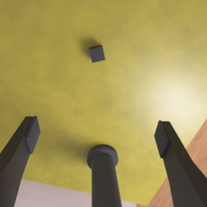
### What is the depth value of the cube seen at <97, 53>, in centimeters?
39.1 cm

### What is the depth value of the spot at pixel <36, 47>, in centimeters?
40.5 cm

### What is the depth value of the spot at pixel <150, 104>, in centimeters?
48.4 cm

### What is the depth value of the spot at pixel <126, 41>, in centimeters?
41.4 cm

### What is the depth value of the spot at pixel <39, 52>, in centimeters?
41.0 cm

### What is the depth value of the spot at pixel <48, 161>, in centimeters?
53.7 cm

